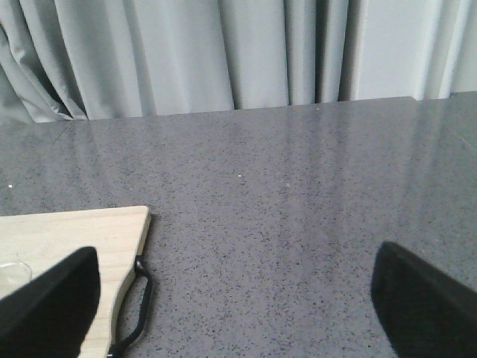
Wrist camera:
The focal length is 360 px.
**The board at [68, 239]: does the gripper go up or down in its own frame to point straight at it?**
down

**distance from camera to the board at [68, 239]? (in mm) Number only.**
408

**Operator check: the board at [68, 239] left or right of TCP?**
left

